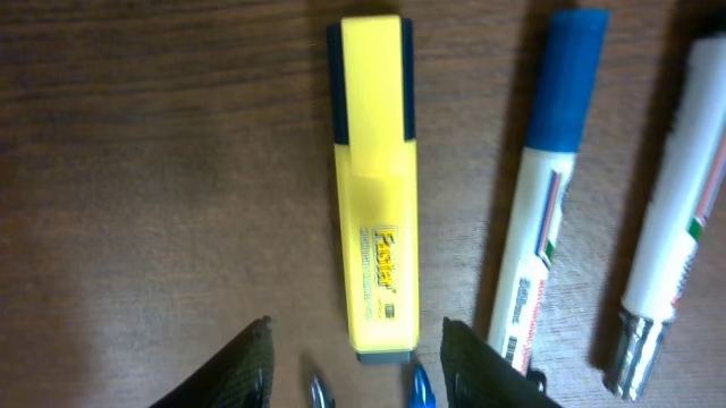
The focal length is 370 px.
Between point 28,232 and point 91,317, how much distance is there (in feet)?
0.128

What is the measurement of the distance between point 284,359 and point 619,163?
0.147 m

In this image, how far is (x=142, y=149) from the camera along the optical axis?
12.2 cm

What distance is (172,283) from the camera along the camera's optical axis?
139 millimetres

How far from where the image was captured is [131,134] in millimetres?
120

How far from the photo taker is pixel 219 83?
0.115 m

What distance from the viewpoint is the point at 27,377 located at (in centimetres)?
15.2

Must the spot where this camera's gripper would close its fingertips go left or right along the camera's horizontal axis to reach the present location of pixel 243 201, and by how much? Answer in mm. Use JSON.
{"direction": "left", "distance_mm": 40}

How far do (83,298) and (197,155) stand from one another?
0.250ft

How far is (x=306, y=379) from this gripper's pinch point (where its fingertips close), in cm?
7.6

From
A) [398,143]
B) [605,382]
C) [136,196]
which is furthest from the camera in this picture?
[605,382]

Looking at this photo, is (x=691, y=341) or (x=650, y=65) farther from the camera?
(x=691, y=341)

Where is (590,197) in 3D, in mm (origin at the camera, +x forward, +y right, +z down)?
(131, 82, -2)

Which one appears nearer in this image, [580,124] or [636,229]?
[580,124]

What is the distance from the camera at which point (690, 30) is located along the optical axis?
113mm

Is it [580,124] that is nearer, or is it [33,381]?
[580,124]

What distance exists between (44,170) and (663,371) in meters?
0.255

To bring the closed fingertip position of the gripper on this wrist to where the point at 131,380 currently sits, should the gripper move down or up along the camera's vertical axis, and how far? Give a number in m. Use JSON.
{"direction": "down", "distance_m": 0.040}

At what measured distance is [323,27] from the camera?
111mm

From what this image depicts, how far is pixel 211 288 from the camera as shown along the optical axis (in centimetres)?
14.0

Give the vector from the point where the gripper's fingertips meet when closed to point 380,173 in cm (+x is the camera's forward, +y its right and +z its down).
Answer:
(1.6, 0.6, -4.3)

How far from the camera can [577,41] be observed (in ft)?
0.331

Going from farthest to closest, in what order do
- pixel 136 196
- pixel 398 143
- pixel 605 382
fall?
pixel 605 382, pixel 136 196, pixel 398 143

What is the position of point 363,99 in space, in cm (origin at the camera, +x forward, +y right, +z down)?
(10.3, 0.1, -2.9)

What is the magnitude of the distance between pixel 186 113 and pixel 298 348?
99mm

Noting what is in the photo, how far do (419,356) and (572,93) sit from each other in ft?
0.369

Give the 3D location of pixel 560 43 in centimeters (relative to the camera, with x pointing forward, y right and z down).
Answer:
(10.3, 5.7, -4.5)
